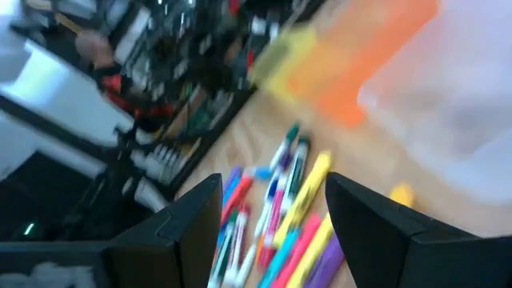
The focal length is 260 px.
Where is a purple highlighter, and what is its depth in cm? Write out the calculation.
Pixel: (328, 264)
Edges: (317, 260), (337, 271)
Size in pixels = √((337 - 317)² + (271 - 260)²) = 23 px
Actual size ≈ 1.9 cm
Distance from the camera = focal length · actual size / size in pixels = 260 · 1.9 / 23 = 21.5 cm
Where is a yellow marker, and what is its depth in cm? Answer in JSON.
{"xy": [292, 220], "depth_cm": 30.2}
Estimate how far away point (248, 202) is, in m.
0.425
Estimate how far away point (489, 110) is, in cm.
21.0
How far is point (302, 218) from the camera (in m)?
0.308
